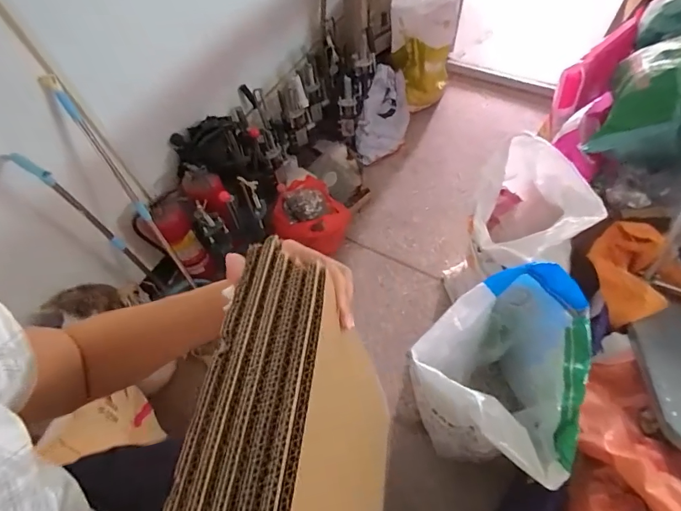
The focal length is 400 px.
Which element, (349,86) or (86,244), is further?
(349,86)

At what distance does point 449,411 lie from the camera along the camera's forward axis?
795mm

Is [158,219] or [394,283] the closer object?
[158,219]

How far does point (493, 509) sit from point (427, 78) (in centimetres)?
181.2

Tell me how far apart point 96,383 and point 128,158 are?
1224 mm

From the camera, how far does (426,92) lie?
201.4cm

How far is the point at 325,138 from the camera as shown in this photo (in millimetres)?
1919

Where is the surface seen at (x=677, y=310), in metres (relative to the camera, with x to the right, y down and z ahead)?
(1.016, 0.167, 1.163)

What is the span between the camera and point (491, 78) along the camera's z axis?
229.2 cm

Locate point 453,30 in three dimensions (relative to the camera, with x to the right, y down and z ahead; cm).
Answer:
(51.5, -102.1, 179.3)

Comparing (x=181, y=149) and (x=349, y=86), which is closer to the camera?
(x=181, y=149)

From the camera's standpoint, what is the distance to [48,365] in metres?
0.357

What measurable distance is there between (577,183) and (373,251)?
0.848m

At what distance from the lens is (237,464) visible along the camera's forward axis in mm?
225

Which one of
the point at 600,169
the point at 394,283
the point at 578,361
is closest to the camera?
the point at 578,361

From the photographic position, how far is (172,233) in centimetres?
137.0

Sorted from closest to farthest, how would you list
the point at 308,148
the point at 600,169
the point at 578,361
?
the point at 578,361 < the point at 600,169 < the point at 308,148

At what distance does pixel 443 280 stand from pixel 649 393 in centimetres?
81.8

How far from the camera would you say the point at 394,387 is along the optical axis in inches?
58.15

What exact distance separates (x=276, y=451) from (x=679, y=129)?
134.5 centimetres

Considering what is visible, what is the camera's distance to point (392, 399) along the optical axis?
1457 mm

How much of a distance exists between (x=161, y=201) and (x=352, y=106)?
875 mm

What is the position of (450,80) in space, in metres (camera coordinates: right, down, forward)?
(0.654, -1.038, 2.341)
